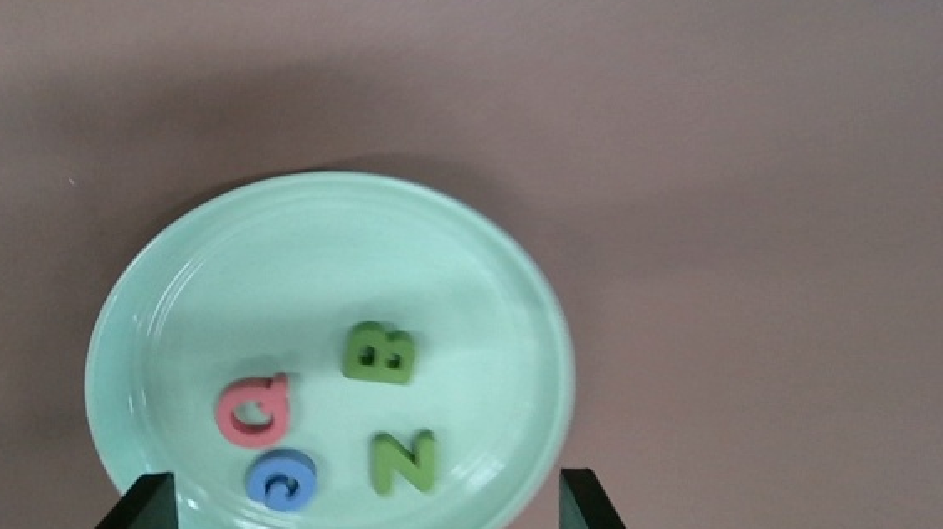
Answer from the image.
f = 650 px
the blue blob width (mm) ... 31
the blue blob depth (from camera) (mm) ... 299
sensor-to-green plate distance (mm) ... 270
